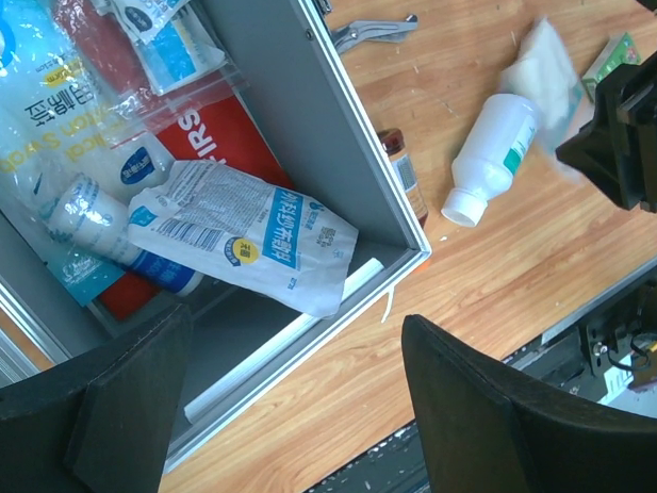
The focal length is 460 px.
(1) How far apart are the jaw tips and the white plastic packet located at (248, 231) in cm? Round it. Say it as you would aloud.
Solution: Nine centimetres
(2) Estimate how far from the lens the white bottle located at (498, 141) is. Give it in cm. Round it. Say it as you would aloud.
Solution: Thirty-four centimetres
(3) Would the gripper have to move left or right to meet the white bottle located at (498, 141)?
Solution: Right
